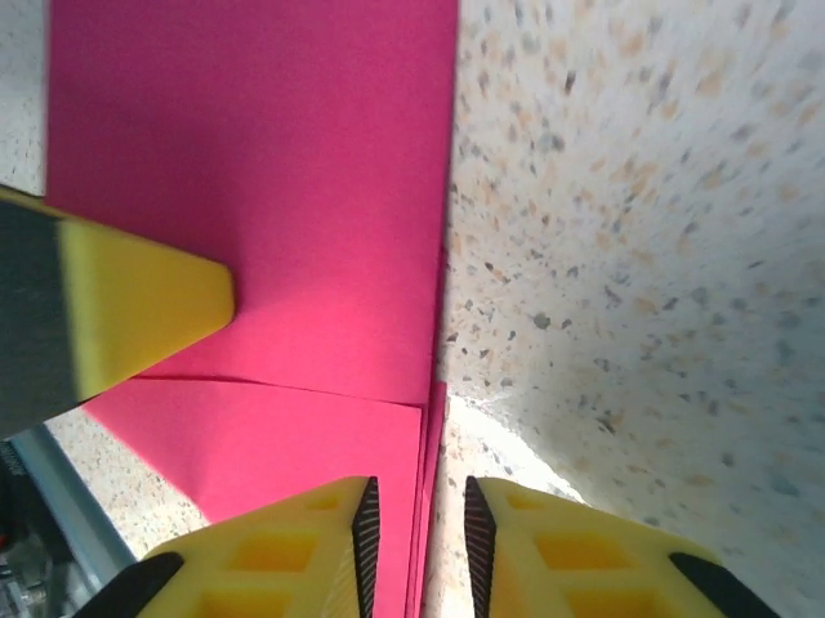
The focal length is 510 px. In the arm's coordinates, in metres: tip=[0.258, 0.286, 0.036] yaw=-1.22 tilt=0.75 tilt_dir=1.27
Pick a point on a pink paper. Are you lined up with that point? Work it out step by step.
Pink paper: at (262, 135)
Where the gripper would land if it went straight down: (496, 459)
Gap right in the picture ≈ -0.062 m
Gap up in the picture ≈ 0.082 m
Picture right, in the arm's axes = (cos(yaw), sin(yaw)) = (cos(-1.22), sin(-1.22)) = (0.344, -0.939)
Picture up, in the arm's axes = (-sin(yaw), cos(yaw)) = (0.939, 0.344)
Move = gap right × picture right + gap up × picture up = -0.062 × (0.344, -0.939) + 0.082 × (0.939, 0.344) = (0.056, 0.086) m
New position = tip + move = (0.258, 0.286) + (0.056, 0.086) = (0.314, 0.372) m
Distance to move = √(0.056² + 0.086²) = 0.103 m
Lined up (within 0.02 m)? 0.103 ≥ 0.02, so no
